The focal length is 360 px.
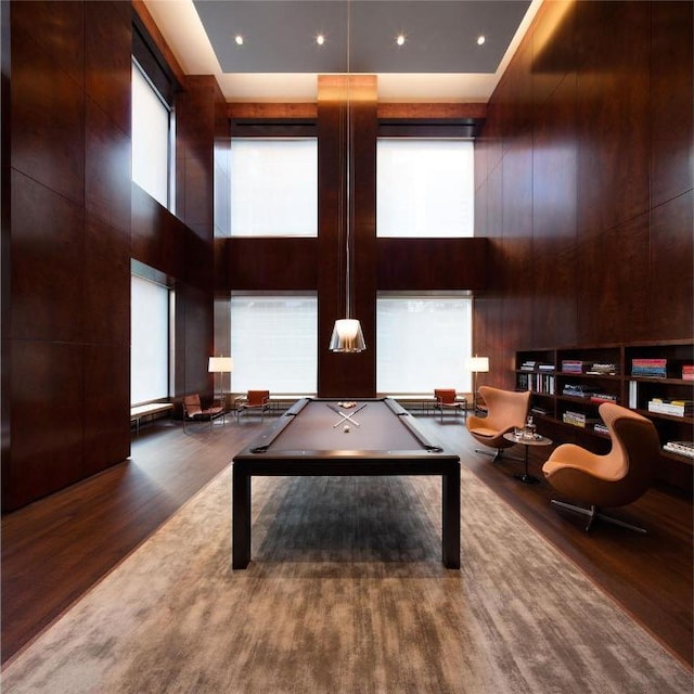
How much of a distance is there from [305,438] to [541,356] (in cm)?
474

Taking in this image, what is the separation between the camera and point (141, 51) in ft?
20.5

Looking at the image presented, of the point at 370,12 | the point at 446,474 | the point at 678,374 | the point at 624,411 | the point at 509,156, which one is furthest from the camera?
the point at 509,156

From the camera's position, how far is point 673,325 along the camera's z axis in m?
3.46

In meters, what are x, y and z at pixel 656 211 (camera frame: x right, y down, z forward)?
(3.15, -1.37, 3.68)

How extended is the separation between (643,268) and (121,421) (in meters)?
6.38

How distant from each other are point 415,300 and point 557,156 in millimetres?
4176

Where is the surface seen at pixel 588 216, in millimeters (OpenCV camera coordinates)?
(3137, -1699, 4703)

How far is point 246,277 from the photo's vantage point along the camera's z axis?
8227 millimetres

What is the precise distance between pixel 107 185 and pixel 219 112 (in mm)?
4520

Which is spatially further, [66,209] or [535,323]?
[535,323]

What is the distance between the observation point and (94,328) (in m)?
4.23

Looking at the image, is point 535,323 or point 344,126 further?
point 344,126

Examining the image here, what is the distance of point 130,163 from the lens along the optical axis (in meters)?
4.88

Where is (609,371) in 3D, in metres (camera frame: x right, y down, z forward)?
(3.12, 0.29, 4.30)

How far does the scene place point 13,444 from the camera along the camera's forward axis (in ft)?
10.5

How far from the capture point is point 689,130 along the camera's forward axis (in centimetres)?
331

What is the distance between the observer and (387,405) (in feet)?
16.0

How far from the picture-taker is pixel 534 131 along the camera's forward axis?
6.03m

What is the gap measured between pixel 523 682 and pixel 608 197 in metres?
4.86

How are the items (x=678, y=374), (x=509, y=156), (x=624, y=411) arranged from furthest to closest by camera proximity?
(x=509, y=156), (x=678, y=374), (x=624, y=411)

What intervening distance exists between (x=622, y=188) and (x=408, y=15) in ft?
13.7
